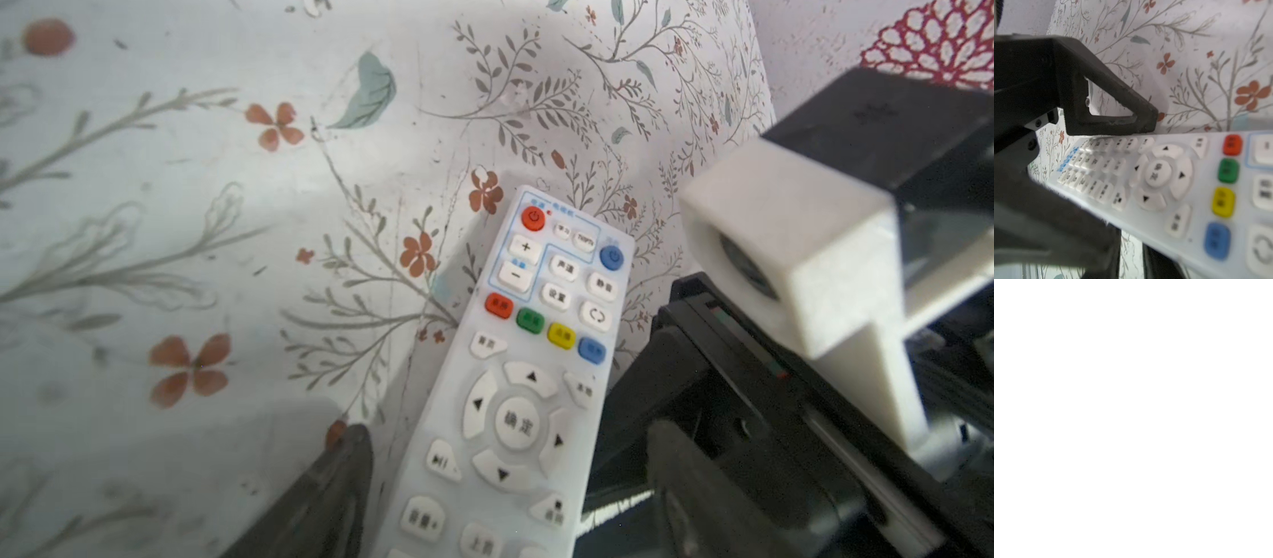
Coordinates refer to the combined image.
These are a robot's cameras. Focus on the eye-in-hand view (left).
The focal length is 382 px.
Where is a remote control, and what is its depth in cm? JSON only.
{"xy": [520, 360], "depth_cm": 11.2}
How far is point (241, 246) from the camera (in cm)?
8.9
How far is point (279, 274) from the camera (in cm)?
9.3
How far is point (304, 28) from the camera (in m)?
0.106
